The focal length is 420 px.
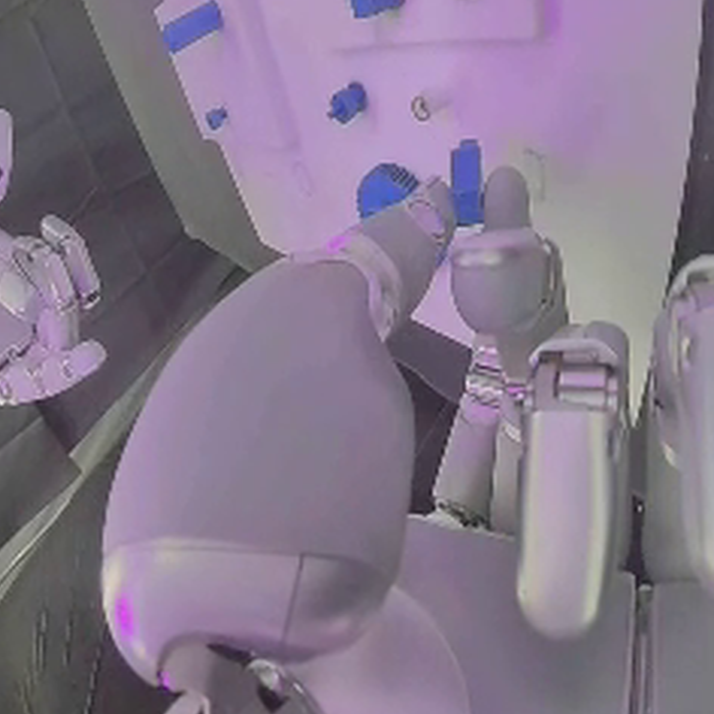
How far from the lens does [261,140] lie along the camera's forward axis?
0.282m

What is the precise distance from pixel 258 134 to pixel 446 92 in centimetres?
16.8

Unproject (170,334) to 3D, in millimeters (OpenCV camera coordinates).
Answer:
(-655, -51, 1394)

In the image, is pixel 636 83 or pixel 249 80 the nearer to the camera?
pixel 636 83

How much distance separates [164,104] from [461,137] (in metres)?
0.444

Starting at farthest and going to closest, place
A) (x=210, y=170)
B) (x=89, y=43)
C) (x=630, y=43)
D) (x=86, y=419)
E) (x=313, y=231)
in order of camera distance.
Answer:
(x=86, y=419) → (x=89, y=43) → (x=210, y=170) → (x=313, y=231) → (x=630, y=43)

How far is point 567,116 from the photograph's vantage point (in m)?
0.125

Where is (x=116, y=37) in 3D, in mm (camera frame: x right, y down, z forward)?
(-352, -340, 463)

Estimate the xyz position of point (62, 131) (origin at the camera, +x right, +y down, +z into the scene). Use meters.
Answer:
(-0.795, -0.437, 0.885)

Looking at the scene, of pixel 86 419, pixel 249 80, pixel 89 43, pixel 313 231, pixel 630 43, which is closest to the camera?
pixel 630 43

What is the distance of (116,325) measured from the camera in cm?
122.7

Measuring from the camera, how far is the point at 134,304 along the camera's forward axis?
4.146 ft

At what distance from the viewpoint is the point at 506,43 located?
12.5 centimetres

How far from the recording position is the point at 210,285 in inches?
57.94

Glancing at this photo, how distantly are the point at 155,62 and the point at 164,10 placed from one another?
149mm

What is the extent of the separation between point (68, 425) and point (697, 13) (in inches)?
59.30

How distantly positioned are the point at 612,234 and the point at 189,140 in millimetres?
473

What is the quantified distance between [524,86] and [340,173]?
14.8 cm

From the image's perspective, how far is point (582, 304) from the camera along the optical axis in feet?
0.560

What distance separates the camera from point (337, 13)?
168mm

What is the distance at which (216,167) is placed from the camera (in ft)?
1.432

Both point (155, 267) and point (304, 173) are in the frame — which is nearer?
point (304, 173)

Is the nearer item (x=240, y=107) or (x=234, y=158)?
(x=240, y=107)
